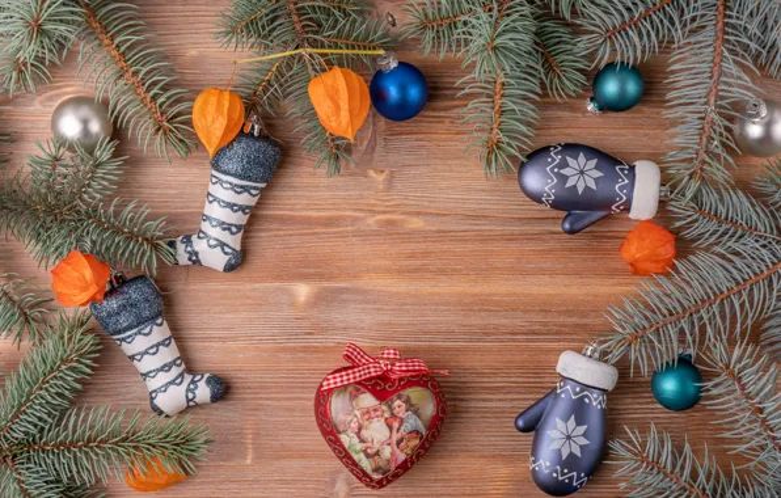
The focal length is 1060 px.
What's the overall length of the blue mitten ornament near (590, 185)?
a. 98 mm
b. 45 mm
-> a.
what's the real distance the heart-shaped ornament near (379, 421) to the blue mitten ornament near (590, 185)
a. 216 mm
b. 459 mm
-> a.
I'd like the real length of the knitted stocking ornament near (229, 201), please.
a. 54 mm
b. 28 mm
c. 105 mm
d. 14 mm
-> c.
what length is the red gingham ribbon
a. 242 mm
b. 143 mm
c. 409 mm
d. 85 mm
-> d.
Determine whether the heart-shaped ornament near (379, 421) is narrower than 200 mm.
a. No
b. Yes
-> b.
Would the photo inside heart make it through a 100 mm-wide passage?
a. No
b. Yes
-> b.
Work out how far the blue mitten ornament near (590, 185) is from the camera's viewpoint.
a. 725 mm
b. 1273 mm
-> a.
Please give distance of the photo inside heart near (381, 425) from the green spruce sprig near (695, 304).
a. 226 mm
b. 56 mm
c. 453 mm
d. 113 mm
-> a.
